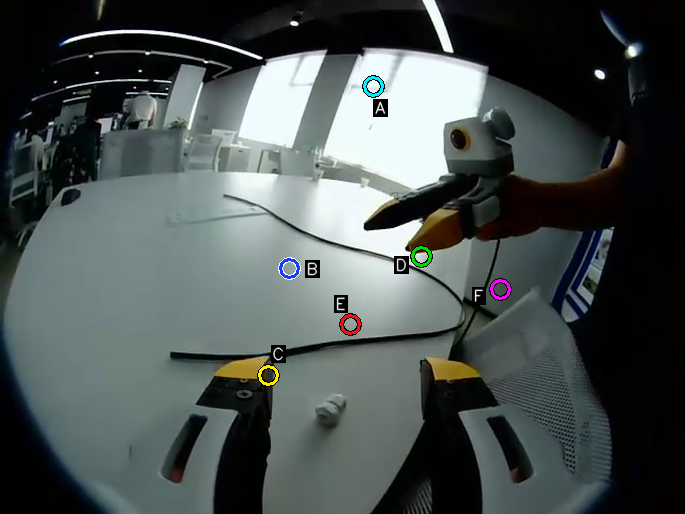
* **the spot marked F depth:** 201.7 centimetres.
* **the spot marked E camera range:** 32.3 centimetres.
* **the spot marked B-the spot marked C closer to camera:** The spot marked C.
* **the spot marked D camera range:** 71.7 centimetres.
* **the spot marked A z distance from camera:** 245.8 centimetres.
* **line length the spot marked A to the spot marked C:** 343.7 centimetres.
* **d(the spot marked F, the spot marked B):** 240.6 centimetres.
